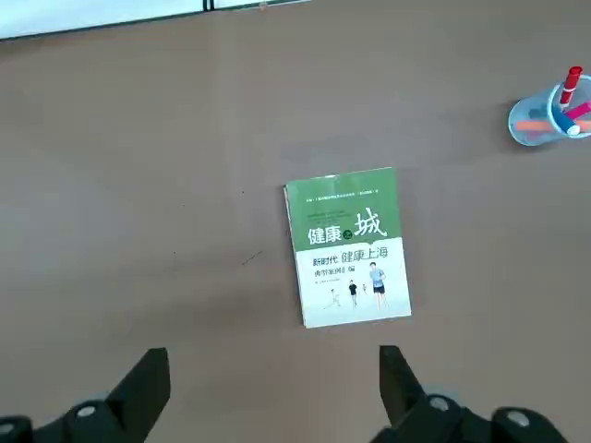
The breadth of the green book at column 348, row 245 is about 7 inches.
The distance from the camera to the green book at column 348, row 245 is 23 inches.
